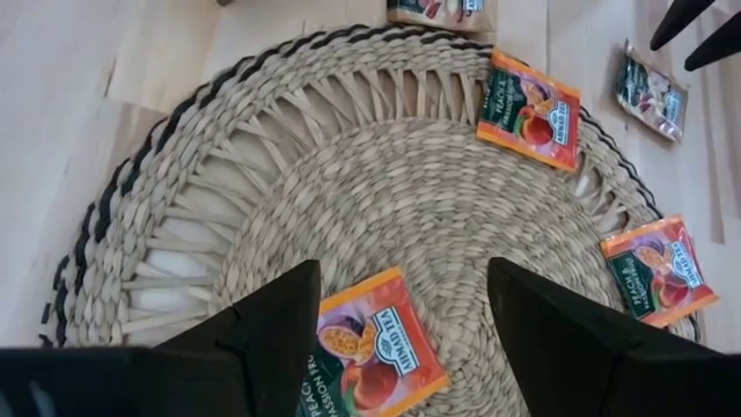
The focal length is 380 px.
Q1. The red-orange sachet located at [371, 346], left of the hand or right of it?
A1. That's left.

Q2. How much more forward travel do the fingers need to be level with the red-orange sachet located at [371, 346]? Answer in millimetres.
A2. 51 millimetres or so.

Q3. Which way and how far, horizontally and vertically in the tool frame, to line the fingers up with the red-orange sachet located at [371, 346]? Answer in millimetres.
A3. It's 11 millimetres left and 67 millimetres down.

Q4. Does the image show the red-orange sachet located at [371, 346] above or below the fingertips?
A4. The red-orange sachet located at [371, 346] appears below the fingertips in the image.

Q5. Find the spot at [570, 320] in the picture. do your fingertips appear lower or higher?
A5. In the picture, the fingertips appear higher than the spot at [570, 320].

